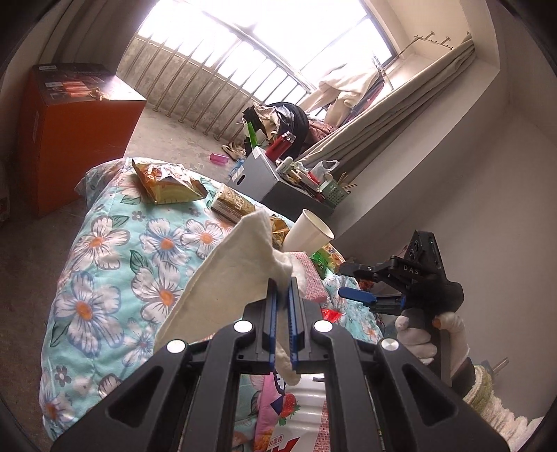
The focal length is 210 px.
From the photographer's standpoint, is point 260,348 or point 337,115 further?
point 337,115

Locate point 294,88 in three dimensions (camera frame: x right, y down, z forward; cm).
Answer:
(16.8, -149.3, 183.9)

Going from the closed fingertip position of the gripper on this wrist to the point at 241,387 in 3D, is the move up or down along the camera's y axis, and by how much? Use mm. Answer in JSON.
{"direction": "down", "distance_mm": 112}

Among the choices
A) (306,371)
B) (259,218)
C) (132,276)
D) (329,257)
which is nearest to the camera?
(306,371)

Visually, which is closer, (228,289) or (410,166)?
(228,289)

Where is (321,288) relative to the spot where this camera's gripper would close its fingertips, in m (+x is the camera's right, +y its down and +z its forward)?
(0.060, 0.042, 0.160)

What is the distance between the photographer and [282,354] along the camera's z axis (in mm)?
109

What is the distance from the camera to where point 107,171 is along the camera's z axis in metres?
0.28

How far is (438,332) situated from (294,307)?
0.23 m

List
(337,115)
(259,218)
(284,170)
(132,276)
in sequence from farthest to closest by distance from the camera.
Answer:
(337,115) → (284,170) → (132,276) → (259,218)

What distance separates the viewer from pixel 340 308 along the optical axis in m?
0.39

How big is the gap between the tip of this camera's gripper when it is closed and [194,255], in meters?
0.15

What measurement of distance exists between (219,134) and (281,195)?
1.39 metres

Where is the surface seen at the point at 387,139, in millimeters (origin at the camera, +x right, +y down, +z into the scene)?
(801, -692, 1318)

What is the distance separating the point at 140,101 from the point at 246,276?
32.54 inches

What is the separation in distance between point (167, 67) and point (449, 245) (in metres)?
2.84

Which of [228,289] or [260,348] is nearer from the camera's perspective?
[260,348]

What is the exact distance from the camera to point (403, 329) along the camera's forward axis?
0.720ft

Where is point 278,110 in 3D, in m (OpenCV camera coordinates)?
(0.000, -0.913, 1.406)

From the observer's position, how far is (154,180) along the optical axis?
0.810 feet

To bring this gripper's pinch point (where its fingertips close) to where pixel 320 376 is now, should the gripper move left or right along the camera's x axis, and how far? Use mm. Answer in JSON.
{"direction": "right", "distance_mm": 36}

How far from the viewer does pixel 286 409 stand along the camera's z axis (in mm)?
140

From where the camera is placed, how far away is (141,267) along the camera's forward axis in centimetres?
18.0

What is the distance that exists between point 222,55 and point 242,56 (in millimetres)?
187

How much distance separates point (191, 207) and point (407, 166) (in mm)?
1406

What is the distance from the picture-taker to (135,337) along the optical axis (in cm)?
13.4

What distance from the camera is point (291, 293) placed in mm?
105
